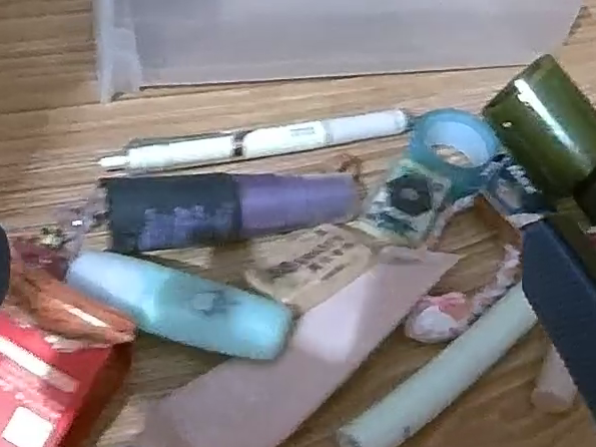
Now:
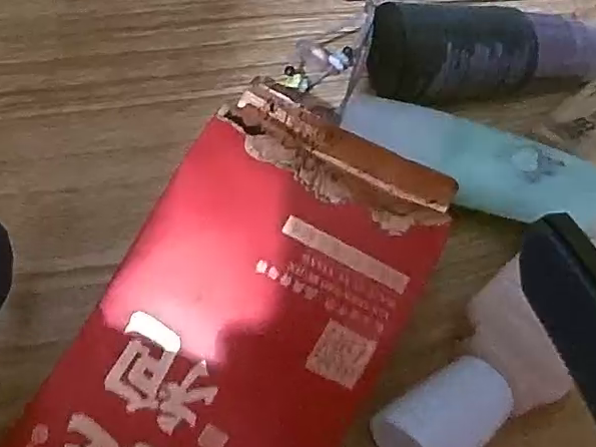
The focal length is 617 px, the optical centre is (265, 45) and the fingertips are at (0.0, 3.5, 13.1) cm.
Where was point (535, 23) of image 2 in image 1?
[242, 185]
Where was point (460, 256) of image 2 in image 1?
[167, 373]
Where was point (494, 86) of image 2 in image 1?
[207, 239]
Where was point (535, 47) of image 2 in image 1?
[238, 207]
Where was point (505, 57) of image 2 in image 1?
[206, 217]
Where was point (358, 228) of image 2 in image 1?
[42, 346]
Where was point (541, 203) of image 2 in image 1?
[218, 334]
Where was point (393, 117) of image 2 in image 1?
[108, 267]
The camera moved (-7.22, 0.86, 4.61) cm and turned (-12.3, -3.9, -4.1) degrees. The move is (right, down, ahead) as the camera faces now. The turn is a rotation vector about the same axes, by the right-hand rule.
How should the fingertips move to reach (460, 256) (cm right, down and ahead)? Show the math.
Same point in image 1: (167, 373)
Lens distortion: too large to triangulate
Depth ≈ 14.0 cm
Right of the camera ≈ 4.8 cm
Down from the camera ≈ 5.2 cm
From the fingertips = (right, down, depth) - fingertips = (4.8, 5.2, 14.0) - (0.0, 3.5, 13.1) = (4.8, 1.7, 0.9) cm
Between the fingers? no
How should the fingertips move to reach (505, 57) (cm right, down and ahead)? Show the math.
Same point in image 1: (206, 217)
Lens distortion: noticeable, but triangulation still works here
Without the rotation = (206, 217) rotated by (12.3, 3.9, 4.1) degrees = (243, 77)
Parallax in x = 243 - 505 = -262 px
Pixels from centre = 243 - 265 = -22 px
Depth = (focal length · move right - pixels from centre · move ahead) / parallax = (617 · (-7.22) - (-22) · 4.61) / (-262) = (-4454.74 - (-101.42)) / (-262) = -4353.32 / (-262) = 16.6 cm
Right of the camera ≈ 6.8 cm
Down from the camera ≈ 0.3 cm
From the fingertips = (right, down, depth) - fingertips = (6.8, 0.3, 16.6) - (0.0, 3.5, 13.1) = (6.8, -3.2, 3.5) cm
Between the fingers? no
